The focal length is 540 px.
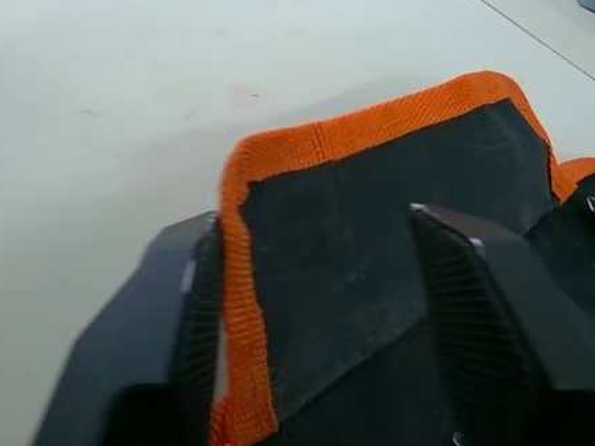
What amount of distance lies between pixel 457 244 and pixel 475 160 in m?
0.08

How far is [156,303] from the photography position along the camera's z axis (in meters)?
0.06

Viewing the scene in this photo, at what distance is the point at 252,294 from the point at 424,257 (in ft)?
0.10

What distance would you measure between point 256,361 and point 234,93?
0.10 meters

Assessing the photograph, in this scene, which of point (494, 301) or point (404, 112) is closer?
point (494, 301)

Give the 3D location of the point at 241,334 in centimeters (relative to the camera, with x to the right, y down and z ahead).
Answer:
(-1.0, 2.0, 9.6)

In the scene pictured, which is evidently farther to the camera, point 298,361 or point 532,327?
point 298,361

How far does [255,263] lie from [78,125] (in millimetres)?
70

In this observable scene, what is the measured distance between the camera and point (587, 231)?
0.528 ft

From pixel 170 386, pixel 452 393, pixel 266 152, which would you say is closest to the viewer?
pixel 170 386

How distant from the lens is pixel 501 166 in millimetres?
150

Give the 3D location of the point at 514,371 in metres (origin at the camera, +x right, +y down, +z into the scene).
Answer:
(0.023, 0.016, 0.060)

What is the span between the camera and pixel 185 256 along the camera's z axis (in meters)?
0.07

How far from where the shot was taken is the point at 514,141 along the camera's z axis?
6.82 inches

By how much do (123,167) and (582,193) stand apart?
136 mm

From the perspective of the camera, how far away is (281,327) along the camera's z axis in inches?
3.99

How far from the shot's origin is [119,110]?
14.7cm

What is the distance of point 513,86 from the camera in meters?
0.18

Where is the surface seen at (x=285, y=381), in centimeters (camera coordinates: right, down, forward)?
(-0.2, 2.8, 9.8)

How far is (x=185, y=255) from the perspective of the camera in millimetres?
71

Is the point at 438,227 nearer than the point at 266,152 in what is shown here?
Yes

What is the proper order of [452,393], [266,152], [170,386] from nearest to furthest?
1. [170,386]
2. [452,393]
3. [266,152]

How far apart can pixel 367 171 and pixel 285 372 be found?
0.05 m
